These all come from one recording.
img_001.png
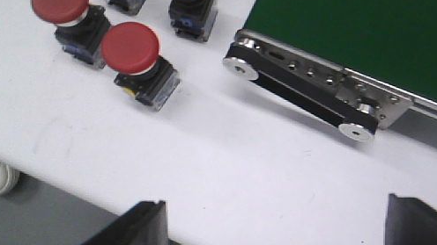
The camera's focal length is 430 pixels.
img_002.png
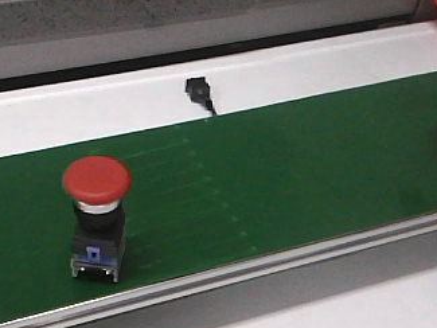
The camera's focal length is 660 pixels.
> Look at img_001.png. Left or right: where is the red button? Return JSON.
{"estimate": "left"}
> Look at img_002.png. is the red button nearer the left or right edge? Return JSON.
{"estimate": "left"}
